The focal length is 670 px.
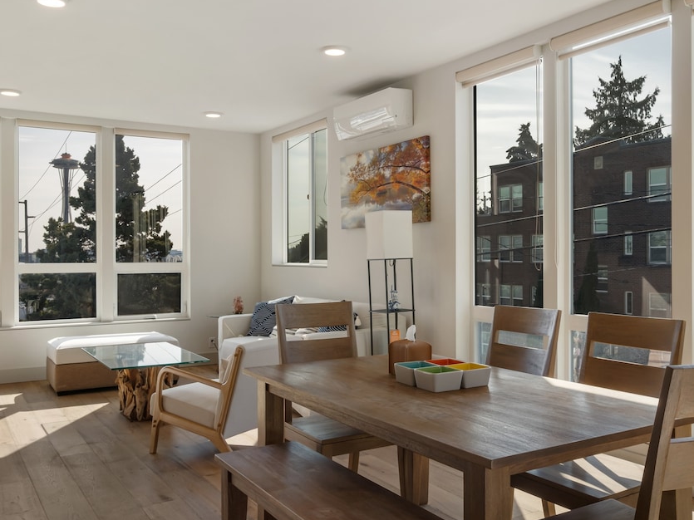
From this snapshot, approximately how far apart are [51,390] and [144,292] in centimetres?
144

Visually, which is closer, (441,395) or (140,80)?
(441,395)

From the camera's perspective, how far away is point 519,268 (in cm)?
428

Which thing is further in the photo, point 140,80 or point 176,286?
point 176,286

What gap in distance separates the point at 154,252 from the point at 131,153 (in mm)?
1050

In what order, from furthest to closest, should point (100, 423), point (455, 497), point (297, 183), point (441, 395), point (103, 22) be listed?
point (297, 183)
point (100, 423)
point (103, 22)
point (455, 497)
point (441, 395)

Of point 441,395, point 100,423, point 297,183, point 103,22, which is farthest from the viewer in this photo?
point 297,183

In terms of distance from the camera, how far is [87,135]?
6863 millimetres

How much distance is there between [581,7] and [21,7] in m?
3.08

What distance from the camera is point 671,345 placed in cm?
233

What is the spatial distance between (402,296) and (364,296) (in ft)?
1.98

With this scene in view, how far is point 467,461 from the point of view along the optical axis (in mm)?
1588

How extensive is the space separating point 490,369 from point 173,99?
14.6ft

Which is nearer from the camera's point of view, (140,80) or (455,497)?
(455,497)

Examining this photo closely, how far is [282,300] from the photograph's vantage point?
6.27m

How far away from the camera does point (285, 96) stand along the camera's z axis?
5783 mm

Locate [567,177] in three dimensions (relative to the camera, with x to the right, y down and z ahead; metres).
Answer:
(1.31, -0.49, 3.94)

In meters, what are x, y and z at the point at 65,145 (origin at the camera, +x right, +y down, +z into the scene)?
(-2.78, -1.13, 6.76)

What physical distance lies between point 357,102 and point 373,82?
20 centimetres

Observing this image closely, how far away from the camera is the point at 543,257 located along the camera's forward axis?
4030 mm

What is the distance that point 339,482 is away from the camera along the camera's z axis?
222cm

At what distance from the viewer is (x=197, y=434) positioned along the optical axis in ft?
14.1

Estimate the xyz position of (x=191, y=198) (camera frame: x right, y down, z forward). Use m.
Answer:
(-1.66, -0.66, 7.29)
